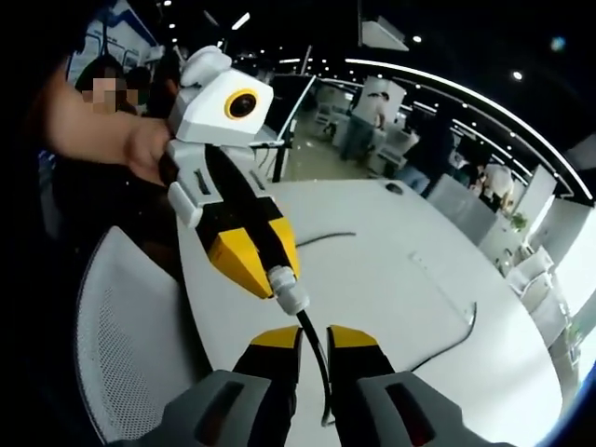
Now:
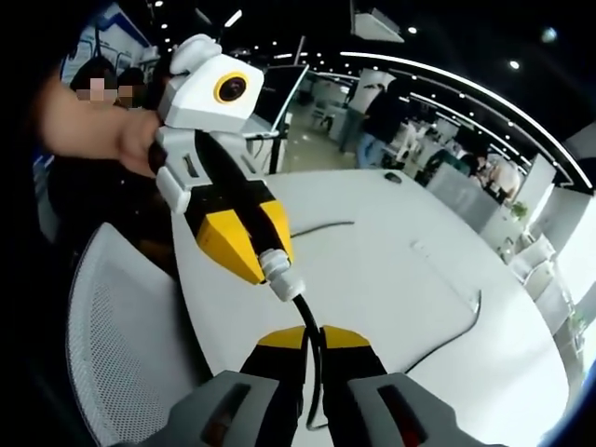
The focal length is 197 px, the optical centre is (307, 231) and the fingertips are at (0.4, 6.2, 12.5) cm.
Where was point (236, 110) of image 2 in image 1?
[245, 126]
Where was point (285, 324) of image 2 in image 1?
[279, 324]
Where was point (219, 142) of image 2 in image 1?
[228, 157]
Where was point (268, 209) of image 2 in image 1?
[276, 227]
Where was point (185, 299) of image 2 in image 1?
[190, 301]
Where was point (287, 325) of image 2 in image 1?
[281, 325]
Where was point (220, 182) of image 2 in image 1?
[230, 199]
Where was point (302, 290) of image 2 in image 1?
[307, 305]
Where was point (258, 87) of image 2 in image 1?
[267, 103]
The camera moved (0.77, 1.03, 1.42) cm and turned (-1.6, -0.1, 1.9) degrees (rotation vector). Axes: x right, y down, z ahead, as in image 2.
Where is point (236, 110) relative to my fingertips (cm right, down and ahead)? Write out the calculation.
In image 1: (245, 126)
Lens distortion: too large to triangulate
Depth by eye: about 13.6 cm
Right of the camera: about -6.0 cm
Down from the camera: about -10.2 cm
From the fingertips = (right, down, depth) - fingertips = (-6.0, -10.2, 13.6) - (0.4, 6.2, 12.5) = (-6.4, -16.4, 1.1) cm
Is that point where the fingertips would close? no
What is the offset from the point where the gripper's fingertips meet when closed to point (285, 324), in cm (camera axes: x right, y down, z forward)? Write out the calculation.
In image 1: (279, 324)
Lens distortion: small
Without the rotation = (279, 324) rotated by (1.6, 0.1, -1.9) degrees = (283, 318)
Disparity in y = 318 - 324 = -6 px, too small to triangulate
Depth by eye: about 29.1 cm
Right of the camera: about -3.6 cm
Down from the camera: about 15.0 cm
From the fingertips = (right, down, depth) - fingertips = (-3.6, 15.0, 29.1) - (0.4, 6.2, 12.5) = (-4.0, 8.8, 16.6) cm
Is that point where the fingertips would close? no
